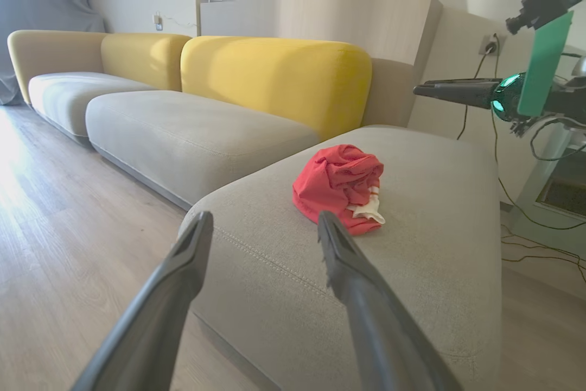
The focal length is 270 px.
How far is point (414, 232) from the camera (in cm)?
44.7
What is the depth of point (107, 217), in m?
1.039
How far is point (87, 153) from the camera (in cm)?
158.2
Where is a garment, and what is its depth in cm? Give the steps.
Location: (339, 182)
Opposite edges: (292, 192), (379, 188)
Size in pixels = sqrt((379 - 292)^2 + (192 - 188)^2) = 87 px
Physical size ≈ 14.6 cm
Depth = focal length * physical size / size in pixels = 270 * 14.6 / 87 = 45.3 cm
